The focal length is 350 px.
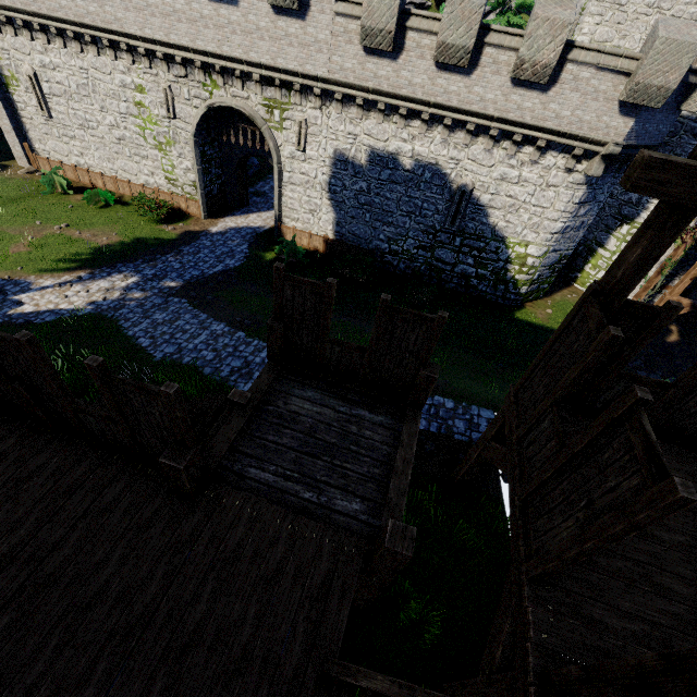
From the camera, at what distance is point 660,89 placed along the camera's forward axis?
12.1 meters

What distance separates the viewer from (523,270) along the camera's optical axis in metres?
18.4

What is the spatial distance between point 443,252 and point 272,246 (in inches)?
390

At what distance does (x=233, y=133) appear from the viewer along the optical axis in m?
18.9

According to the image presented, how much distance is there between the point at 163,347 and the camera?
516 inches

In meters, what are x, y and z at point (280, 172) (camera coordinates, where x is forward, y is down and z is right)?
(18.73, -9.46, -3.66)

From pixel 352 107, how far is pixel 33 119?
66.6 feet

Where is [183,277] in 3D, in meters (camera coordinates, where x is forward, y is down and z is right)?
(17.34, -3.55, -8.21)

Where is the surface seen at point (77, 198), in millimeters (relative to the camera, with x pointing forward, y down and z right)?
(21500, -9238, -16696)

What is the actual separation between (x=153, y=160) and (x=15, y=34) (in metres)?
8.21

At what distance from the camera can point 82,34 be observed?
57.0 feet

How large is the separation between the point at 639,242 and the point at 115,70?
2460 centimetres

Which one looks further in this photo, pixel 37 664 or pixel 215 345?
pixel 215 345

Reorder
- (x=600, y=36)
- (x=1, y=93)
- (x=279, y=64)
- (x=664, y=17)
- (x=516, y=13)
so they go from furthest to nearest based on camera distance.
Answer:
1. (x=516, y=13)
2. (x=1, y=93)
3. (x=600, y=36)
4. (x=279, y=64)
5. (x=664, y=17)

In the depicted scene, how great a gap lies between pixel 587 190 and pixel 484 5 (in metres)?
8.50

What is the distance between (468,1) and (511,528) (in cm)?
1641

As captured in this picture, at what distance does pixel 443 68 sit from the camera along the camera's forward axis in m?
13.8

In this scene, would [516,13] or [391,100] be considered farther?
[516,13]

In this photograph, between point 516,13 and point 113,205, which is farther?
point 516,13

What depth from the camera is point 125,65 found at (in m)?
17.7

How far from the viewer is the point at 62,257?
56.0 feet

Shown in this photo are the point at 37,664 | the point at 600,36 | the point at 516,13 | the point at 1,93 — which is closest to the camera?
the point at 37,664

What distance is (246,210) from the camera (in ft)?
77.8
